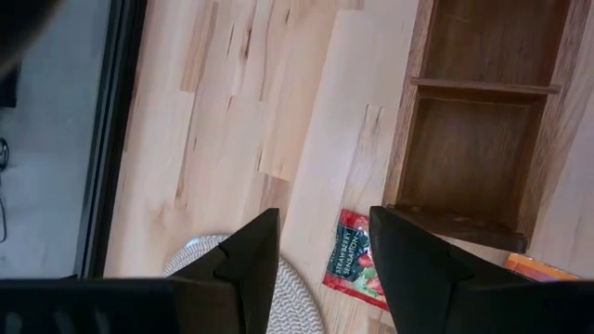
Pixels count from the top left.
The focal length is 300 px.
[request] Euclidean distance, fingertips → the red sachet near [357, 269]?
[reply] 5.7 in
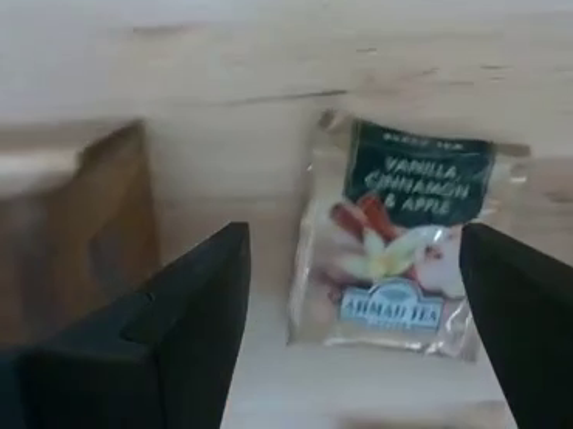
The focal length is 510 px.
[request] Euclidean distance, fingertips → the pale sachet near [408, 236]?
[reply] 2.1 in
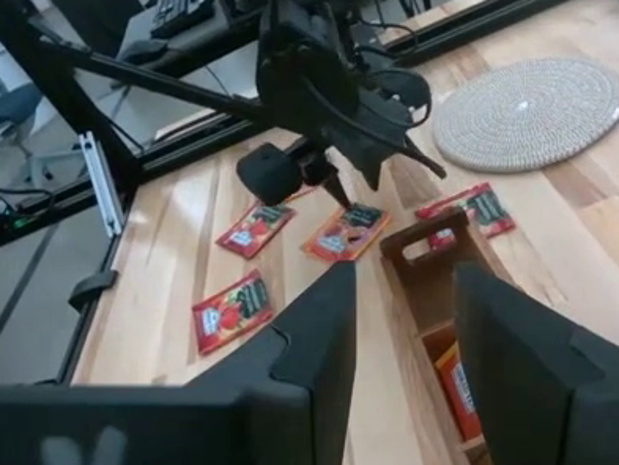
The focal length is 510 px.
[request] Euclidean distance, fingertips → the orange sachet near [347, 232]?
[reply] 15.6 in
